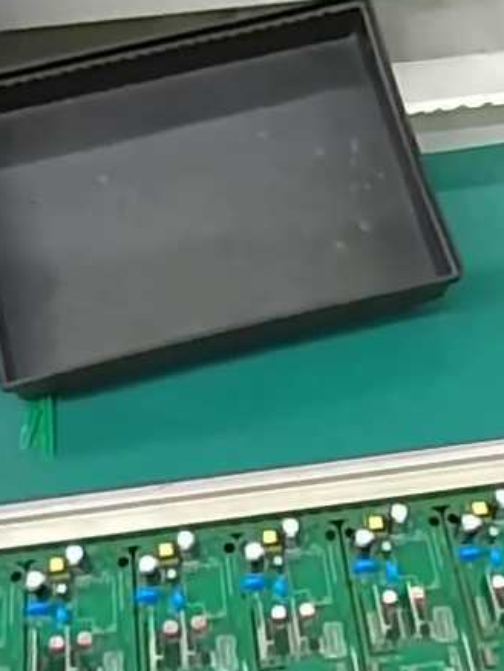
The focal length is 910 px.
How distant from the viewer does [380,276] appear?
1.543 ft

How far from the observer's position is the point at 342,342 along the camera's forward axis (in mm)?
481

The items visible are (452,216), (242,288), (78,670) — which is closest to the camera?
(78,670)

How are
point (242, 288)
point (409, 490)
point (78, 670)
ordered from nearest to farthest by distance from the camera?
point (78, 670) → point (409, 490) → point (242, 288)

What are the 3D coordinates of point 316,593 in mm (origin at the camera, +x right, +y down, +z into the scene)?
(29, 115, 402)

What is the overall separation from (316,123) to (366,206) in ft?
0.177

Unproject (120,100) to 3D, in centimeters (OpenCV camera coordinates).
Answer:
(-7.0, -12.5, 49.1)

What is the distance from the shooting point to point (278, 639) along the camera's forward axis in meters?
0.389

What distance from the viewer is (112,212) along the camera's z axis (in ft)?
1.577

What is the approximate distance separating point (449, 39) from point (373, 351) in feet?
1.385

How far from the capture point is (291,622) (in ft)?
1.284

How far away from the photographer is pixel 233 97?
49.6 centimetres

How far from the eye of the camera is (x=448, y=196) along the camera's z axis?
53.0cm

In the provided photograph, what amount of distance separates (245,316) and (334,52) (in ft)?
0.506

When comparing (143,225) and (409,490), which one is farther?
(143,225)

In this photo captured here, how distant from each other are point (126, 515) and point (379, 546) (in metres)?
0.116

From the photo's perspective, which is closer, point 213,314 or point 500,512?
point 500,512

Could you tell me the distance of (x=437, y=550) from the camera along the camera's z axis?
412mm

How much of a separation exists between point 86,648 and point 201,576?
5.8cm

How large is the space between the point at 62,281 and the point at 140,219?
2.05 inches

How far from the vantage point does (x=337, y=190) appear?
0.484 metres

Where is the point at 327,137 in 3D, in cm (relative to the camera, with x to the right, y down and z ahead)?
(4.0, -10.6, 49.1)
